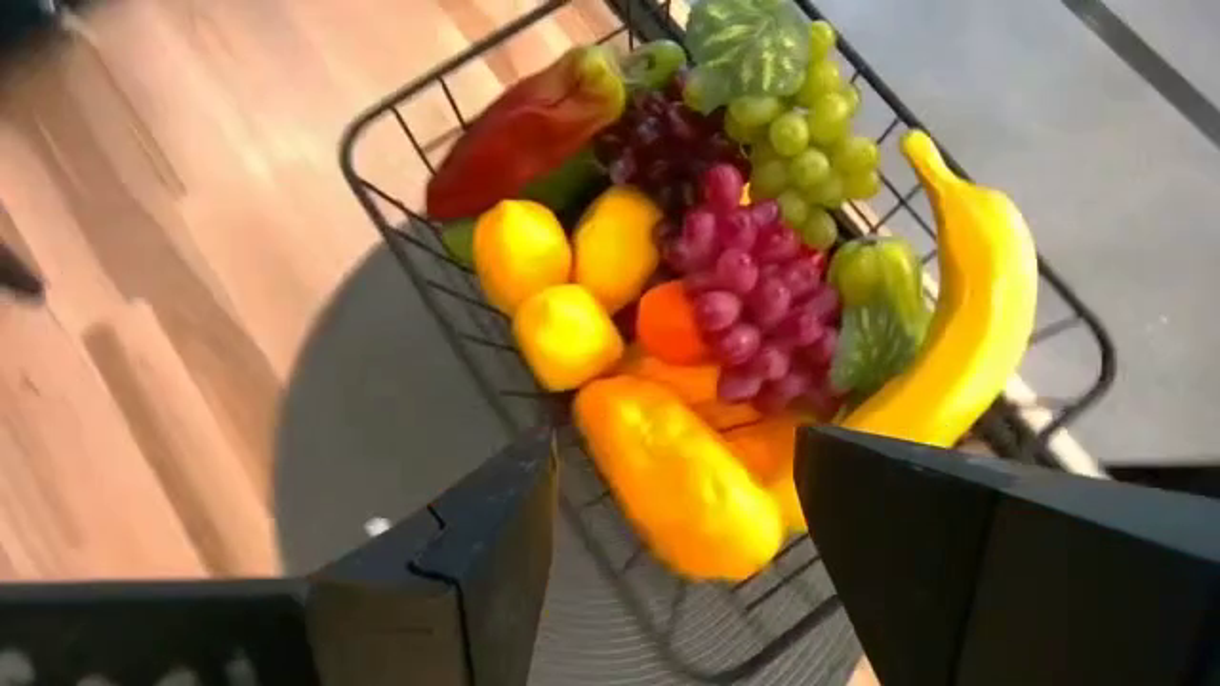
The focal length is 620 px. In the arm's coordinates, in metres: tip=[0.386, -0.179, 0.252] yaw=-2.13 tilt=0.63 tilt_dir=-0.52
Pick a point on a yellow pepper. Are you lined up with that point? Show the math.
Yellow pepper: at (700, 511)
Where the gripper would land if lowered vertically: (654, 489)
Error right in the image ≈ 0.018 m
Error up in the image ≈ -0.009 m
Image right, in the arm's axes = (cos(yaw), sin(yaw)) = (cos(-2.13), sin(-2.13)) = (-0.531, -0.848)
Image up, in the arm's axes = (-sin(yaw), cos(yaw)) = (0.848, -0.531)
Move = error right · image right + error up · image up = 0.018 · (-0.531, -0.848) + (-0.009) · (0.848, -0.531) = (-0.017, -0.010) m
New position = tip + move = (0.386, -0.179) + (-0.017, -0.010) = (0.369, -0.189) m
Length of the move = √((-0.017)² + (-0.010)²) = 0.01972 m
Lined up (within 0.02 m)? 0.01972 < 0.02, so yes
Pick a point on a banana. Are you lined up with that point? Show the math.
Banana: at (925, 408)
Where the gripper would land if lowered vertically: (654, 489)
Error right in the image ≈ 0.111 m
Error up in the image ≈ 0.033 m
Image right, in the arm's axes = (cos(yaw), sin(yaw)) = (cos(-2.13), sin(-2.13)) = (-0.531, -0.848)
Image up, in the arm's axes = (-sin(yaw), cos(yaw)) = (0.848, -0.531)
Move = error right · image right + error up · image up = 0.111 · (-0.531, -0.848) + 0.033 · (0.848, -0.531) = (-0.031, -0.112) m
New position = tip + move = (0.386, -0.179) + (-0.031, -0.112) = (0.355, -0.291) m
Length of the move = √((-0.031)² + (-0.112)²) = 0.116 m
Lined up (within 0.02 m)? 0.116 ≥ 0.02, so no
